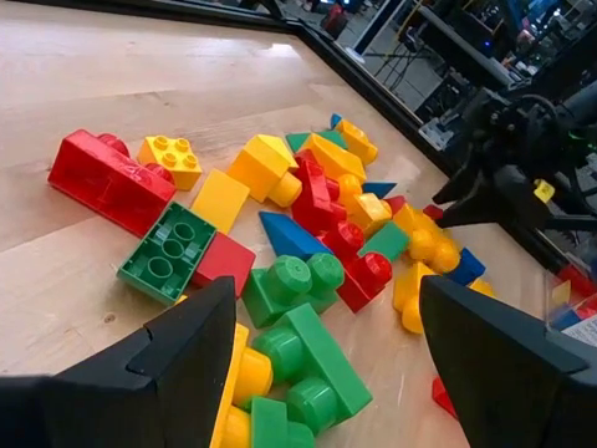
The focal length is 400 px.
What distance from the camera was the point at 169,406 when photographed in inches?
2.48

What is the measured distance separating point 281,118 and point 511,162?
0.247 meters

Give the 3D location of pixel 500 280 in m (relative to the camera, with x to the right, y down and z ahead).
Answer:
(0.260, 0.073, 0.525)

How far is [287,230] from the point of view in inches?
11.99

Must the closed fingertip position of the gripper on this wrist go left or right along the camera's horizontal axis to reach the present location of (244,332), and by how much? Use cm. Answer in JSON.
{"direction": "left", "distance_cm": 3.3}

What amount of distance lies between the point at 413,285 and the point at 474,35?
1.105 metres

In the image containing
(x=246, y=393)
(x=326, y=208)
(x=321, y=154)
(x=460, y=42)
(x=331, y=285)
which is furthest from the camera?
(x=460, y=42)

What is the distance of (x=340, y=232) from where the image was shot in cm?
30.5

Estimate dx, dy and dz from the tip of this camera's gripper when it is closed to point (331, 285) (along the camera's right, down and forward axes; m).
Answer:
(0.014, 0.019, 0.147)

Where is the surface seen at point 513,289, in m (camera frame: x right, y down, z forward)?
(0.280, 0.085, 0.530)

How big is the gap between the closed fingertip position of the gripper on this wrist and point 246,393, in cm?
9.9

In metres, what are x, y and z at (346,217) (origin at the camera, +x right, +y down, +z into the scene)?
(0.042, -0.006, 0.362)

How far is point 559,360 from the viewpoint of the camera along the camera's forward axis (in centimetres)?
6.2

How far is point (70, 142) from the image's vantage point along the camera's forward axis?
0.212 metres

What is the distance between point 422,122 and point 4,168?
0.690 meters

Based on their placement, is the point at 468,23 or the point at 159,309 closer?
the point at 159,309

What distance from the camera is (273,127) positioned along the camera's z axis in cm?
43.8

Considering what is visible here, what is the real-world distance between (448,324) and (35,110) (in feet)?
0.915

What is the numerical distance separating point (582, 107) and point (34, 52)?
0.457 meters

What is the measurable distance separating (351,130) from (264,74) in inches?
5.59

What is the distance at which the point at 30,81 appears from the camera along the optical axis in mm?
268

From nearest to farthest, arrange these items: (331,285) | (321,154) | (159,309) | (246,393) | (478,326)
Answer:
(478,326) → (246,393) → (159,309) → (331,285) → (321,154)

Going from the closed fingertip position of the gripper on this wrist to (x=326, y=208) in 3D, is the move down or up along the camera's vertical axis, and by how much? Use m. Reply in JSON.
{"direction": "up", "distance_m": 0.033}

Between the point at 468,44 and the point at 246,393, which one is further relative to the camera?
the point at 468,44

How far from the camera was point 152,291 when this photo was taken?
0.198 meters

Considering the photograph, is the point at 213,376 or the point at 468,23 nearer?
the point at 213,376

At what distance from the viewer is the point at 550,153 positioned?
39.4 cm
